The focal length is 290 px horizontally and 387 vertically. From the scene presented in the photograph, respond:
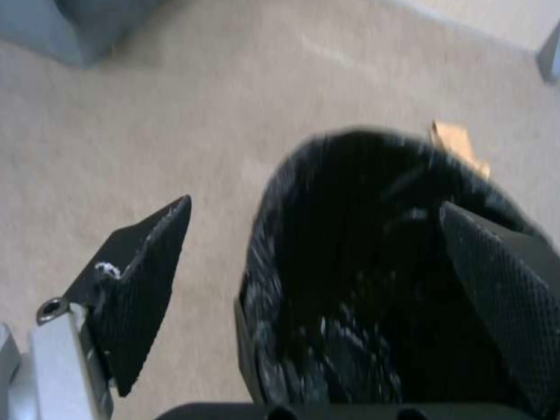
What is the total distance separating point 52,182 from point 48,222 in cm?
6.3

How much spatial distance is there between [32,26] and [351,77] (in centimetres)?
70.2

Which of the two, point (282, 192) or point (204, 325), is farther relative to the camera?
point (204, 325)

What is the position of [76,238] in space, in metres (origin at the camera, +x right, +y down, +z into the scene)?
(-0.304, 0.032, 0.439)

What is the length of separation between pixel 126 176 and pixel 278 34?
51.6cm

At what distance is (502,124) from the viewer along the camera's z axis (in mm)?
782

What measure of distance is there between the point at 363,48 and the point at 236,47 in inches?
14.70

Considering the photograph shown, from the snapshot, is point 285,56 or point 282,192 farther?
point 285,56

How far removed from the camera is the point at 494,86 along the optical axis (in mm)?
878

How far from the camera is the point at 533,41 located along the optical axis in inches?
40.18

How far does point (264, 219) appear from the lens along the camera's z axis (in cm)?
20.4

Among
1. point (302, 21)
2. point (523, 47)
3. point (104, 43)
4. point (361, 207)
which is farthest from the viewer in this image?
point (523, 47)

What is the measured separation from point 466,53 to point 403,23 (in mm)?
215

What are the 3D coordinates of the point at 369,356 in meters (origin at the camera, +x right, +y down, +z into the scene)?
(0.122, 0.150, 0.402)

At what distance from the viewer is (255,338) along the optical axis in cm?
16.1

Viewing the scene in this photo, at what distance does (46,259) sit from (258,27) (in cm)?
64.8

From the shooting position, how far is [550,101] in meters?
0.892

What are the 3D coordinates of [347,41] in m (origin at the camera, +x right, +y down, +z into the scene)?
(0.197, -0.369, 0.862)

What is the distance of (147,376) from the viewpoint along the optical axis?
1.207 ft

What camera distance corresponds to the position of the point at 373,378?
38.9 cm

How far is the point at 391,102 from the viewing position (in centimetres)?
74.5

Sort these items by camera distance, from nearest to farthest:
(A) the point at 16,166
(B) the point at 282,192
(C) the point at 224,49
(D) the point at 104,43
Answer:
(B) the point at 282,192, (A) the point at 16,166, (D) the point at 104,43, (C) the point at 224,49
